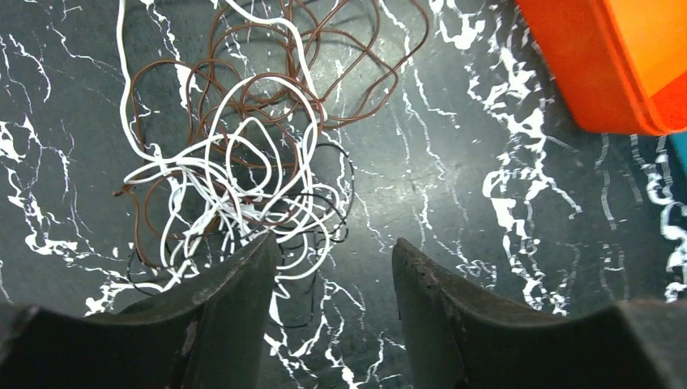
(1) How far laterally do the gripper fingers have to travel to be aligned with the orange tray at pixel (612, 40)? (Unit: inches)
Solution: Right by 6.7 in
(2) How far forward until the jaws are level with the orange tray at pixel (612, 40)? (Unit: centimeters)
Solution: 12.6 cm
